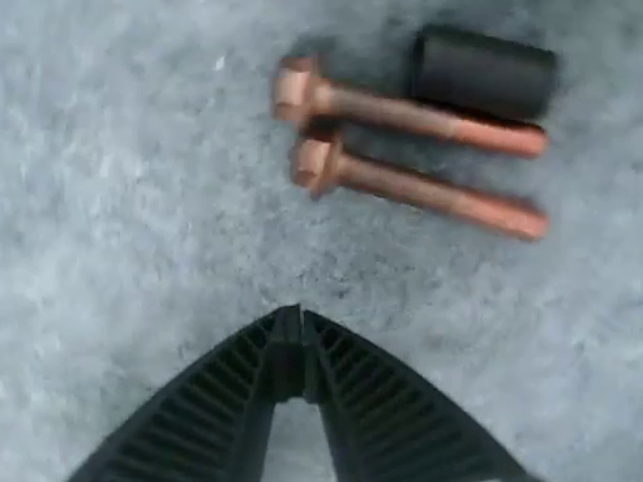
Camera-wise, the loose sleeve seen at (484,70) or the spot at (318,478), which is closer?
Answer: The loose sleeve seen at (484,70) sits closer.
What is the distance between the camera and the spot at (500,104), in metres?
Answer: The depth is 0.145 m.
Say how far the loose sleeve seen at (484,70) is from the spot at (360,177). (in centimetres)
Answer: They're about 4.0 cm apart.
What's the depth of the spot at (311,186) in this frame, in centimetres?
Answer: About 15.2 cm.
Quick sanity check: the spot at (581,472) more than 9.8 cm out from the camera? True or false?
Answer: true
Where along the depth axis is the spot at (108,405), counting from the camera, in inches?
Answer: Roughly 7.4 in from the viewpoint.
